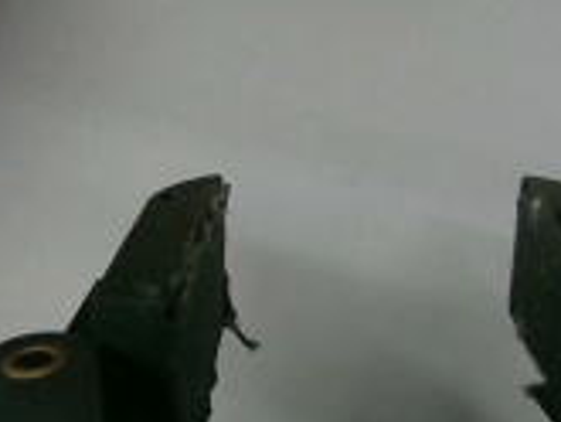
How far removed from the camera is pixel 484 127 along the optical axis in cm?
15.0

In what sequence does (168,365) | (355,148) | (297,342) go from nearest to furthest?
(168,365) → (297,342) → (355,148)

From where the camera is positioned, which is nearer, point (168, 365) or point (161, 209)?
point (168, 365)

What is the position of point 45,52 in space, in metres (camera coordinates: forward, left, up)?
(0.185, 0.058, 0.039)

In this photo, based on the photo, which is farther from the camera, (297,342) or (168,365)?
(297,342)

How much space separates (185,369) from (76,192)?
9.1 cm

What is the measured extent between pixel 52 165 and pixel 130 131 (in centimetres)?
1.9

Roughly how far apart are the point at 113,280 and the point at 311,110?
0.305 feet

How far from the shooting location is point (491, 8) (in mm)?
167

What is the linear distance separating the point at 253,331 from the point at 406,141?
50 millimetres

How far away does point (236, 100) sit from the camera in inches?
6.53

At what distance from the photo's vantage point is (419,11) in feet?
0.560

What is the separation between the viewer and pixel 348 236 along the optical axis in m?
0.142

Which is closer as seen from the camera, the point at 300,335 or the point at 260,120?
the point at 300,335

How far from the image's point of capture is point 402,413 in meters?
0.122

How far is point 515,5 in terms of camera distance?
167mm

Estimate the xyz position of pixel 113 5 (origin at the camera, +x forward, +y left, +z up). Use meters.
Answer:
(0.191, 0.043, 0.053)

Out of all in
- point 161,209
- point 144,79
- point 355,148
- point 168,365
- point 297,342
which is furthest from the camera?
point 144,79

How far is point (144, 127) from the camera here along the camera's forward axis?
0.544 ft

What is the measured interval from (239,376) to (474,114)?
0.072 metres

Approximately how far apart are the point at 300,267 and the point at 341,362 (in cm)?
2.0

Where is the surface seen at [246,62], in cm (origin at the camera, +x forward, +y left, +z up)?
(17.1, 0.8, 3.4)

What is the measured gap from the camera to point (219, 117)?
0.164 m
